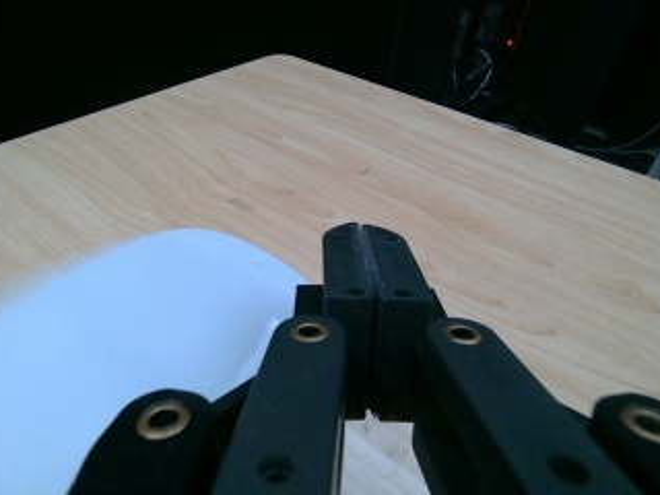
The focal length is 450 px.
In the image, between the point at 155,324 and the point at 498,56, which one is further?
the point at 498,56

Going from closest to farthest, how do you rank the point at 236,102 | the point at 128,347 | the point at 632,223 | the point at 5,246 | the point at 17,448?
the point at 17,448 < the point at 128,347 < the point at 5,246 < the point at 632,223 < the point at 236,102

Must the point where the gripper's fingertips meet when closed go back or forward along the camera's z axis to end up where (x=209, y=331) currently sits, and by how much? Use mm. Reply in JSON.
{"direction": "forward", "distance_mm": 145}

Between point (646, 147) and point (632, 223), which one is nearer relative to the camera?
point (632, 223)

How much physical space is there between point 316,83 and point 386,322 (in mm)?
499

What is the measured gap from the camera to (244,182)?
373 millimetres

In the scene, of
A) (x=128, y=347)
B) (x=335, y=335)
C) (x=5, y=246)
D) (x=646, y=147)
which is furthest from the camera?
(x=646, y=147)

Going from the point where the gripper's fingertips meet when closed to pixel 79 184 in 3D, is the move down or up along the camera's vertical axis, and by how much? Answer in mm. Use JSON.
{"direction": "up", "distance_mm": 58}

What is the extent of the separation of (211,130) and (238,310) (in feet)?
0.78

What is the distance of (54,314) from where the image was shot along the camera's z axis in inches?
10.11

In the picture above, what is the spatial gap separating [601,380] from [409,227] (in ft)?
0.51

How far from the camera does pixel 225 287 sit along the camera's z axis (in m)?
0.28

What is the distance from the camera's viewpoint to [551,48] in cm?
198.1

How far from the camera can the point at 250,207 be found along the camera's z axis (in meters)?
0.35

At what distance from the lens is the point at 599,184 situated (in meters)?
0.39

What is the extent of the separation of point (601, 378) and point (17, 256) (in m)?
0.37

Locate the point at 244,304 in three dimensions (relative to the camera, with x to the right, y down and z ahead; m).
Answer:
(-0.052, 0.034, 0.270)

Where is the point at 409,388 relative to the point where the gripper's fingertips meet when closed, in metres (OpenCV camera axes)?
(0.007, 0.019, -0.032)

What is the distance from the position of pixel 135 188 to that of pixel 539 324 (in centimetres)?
31.2

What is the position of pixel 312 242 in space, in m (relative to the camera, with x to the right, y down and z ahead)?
(-0.013, -0.004, 0.318)

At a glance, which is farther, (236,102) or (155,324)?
(236,102)

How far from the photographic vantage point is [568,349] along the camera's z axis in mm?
257

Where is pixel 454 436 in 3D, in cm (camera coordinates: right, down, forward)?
(1.8, 2.7, 6.4)

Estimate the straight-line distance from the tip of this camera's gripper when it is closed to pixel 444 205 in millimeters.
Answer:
262

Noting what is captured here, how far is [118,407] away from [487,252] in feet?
0.82

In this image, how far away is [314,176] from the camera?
0.38 metres

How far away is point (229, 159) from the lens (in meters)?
0.40
